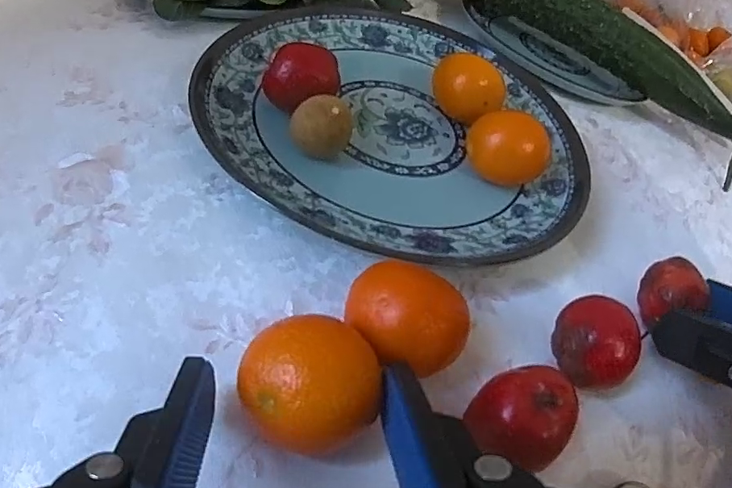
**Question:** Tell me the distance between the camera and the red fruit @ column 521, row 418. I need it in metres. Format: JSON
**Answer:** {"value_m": 0.11}

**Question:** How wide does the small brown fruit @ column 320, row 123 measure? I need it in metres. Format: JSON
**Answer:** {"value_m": 0.02}

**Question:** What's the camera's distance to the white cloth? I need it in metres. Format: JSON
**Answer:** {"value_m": 0.16}

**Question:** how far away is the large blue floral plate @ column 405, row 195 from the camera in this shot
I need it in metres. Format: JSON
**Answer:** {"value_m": 0.18}

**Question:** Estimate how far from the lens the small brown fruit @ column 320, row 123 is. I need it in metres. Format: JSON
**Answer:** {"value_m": 0.18}

